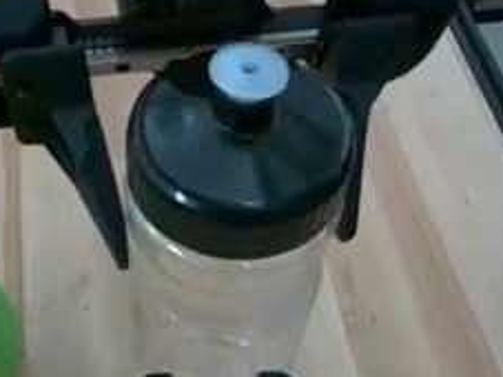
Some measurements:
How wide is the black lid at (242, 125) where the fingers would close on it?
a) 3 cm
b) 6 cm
b
